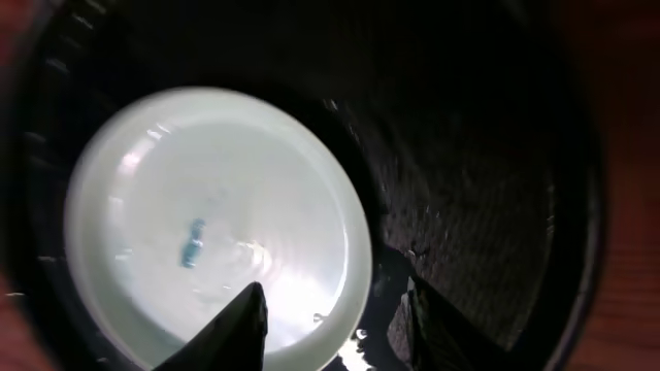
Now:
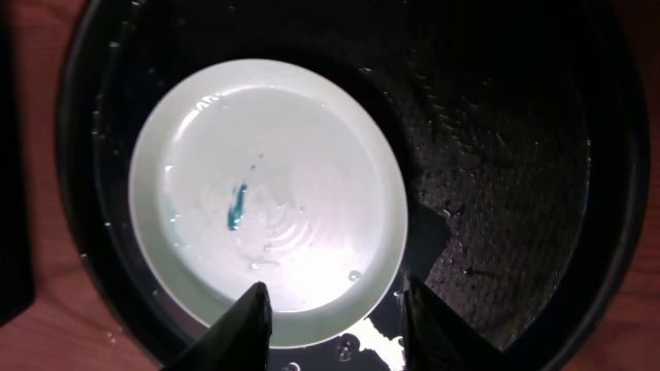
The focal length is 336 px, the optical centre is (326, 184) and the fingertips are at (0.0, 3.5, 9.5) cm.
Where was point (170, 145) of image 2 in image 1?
[118, 176]
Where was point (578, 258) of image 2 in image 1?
[541, 301]
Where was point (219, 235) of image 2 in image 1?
[172, 273]
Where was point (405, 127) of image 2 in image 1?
[371, 165]
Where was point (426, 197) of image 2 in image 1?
[391, 237]
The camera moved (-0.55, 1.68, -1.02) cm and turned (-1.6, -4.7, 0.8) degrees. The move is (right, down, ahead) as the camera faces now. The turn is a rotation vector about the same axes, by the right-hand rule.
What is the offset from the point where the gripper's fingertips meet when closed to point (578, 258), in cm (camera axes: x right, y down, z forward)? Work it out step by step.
In image 1: (541, 301)
Lens distortion: small
Corrected for the turn = (541, 301) rotated by (1.6, 4.7, -0.8) degrees = (581, 294)
Shift in y = 294 − 258 = 36 px
Pixels from centre = 294 − 184 = 110 px
Depth = (focal length × move down − pixels from centre × move ahead) ÷ shift = (336 × 1.68 − 110 × (-1.02)) ÷ 36 = (564.48 − (-112.2)) ÷ 36 = 676.68 ÷ 36 = 18.8 cm
Right of the camera = (x − centre x) × depth ÷ focal length = (578 − 326) × 18.8 ÷ 336 = 14.1 cm
Down from the camera = (y − centre y) × depth ÷ focal length = (258 − 184) × 18.8 ÷ 336 = 4.1 cm
Offset = (right, down, depth) − fingertips = (14.1, 4.1, 18.8) − (0.0, 3.5, 9.5) = (14.1, 0.6, 9.3) cm
Between the fingers? no
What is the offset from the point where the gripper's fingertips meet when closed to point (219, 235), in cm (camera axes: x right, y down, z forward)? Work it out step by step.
In image 1: (172, 273)
Lens distortion: small
Corrected for the turn = (172, 273) rotated by (1.6, 4.7, -0.8) degrees = (206, 262)
Shift in y = 262 − 235 = 27 px
Pixels from centre = 262 − 184 = 78 px
Depth = (focal length × move down − pixels from centre × move ahead) ÷ shift = (336 × 1.68 − 78 × (-1.02)) ÷ 27 = (564.48 − (-79.56)) ÷ 27 = 644.04 ÷ 27 = 23.9 cm
Right of the camera = (x − centre x) × depth ÷ focal length = (219 − 326) × 23.9 ÷ 336 = -7.6 cm
Down from the camera = (y − centre y) × depth ÷ focal length = (235 − 184) × 23.9 ÷ 336 = 3.6 cm
Offset = (right, down, depth) − fingertips = (-7.6, 3.6, 23.9) − (0.0, 3.5, 9.5) = (-7.6, 0.1, 14.4) cm
Between the fingers? no
